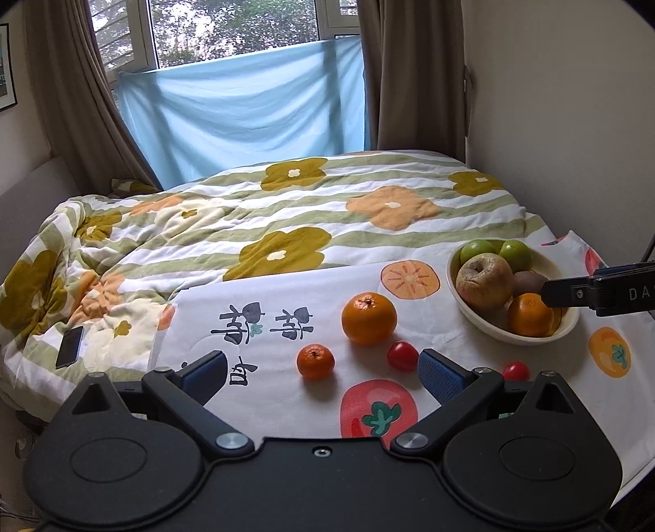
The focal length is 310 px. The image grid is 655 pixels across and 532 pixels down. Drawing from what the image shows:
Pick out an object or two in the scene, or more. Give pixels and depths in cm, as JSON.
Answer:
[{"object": "printed cloth", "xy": [262, 393], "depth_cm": 30.3}, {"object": "bed quilt", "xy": [287, 213], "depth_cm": 96.0}]

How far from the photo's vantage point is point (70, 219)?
768 mm

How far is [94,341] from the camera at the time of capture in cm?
61.6

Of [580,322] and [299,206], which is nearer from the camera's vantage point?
[580,322]

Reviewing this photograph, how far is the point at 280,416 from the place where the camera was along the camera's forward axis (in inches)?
11.11

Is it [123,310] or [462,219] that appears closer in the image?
[123,310]

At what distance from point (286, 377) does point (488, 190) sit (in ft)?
3.247

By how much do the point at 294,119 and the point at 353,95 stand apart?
343mm

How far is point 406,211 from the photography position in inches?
35.66

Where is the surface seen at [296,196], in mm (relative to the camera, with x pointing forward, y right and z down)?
(1048, -91, -308)

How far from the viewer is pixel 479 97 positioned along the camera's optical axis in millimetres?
1114

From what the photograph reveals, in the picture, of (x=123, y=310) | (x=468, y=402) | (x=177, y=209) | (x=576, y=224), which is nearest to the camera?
(x=468, y=402)

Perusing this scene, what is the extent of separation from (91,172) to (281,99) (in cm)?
112.4

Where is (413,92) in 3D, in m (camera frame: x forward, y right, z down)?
(1.234, 0.446, -0.936)

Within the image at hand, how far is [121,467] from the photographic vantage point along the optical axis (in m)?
0.044

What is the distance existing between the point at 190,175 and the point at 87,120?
0.714 m

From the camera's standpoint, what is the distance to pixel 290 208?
3.206 feet

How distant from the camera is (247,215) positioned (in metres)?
1.007
